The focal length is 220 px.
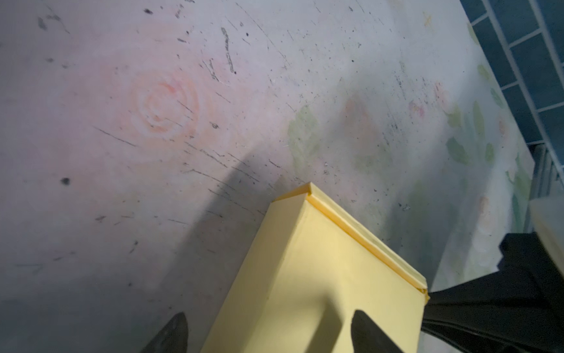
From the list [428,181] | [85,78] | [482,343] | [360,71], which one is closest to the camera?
[85,78]

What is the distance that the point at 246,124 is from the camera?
143 mm

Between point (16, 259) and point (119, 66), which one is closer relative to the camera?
point (16, 259)

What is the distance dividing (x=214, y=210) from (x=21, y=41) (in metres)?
0.110

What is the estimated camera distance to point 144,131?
11.2cm

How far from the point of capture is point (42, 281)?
81 mm

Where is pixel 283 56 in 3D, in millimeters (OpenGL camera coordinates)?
(0, 81, -169)

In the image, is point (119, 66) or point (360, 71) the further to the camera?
point (360, 71)

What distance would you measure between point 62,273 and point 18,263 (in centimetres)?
1.5

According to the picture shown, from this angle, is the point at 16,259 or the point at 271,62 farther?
the point at 271,62

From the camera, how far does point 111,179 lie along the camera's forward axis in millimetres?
101

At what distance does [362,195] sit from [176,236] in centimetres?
14.4

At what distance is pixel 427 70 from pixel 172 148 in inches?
11.65

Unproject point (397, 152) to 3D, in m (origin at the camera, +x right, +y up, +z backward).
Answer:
(0.109, 0.020, -0.219)

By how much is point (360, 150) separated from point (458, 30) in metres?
0.288

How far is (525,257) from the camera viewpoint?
0.487ft

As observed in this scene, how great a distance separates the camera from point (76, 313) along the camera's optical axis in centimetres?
8.4

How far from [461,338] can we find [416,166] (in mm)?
139

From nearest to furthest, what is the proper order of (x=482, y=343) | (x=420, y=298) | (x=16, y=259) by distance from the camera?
(x=16, y=259), (x=420, y=298), (x=482, y=343)

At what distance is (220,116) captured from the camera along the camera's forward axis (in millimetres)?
135

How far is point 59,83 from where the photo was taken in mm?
98

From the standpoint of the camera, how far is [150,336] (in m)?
0.095

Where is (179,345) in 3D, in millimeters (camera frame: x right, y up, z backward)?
(-39, -59, -75)
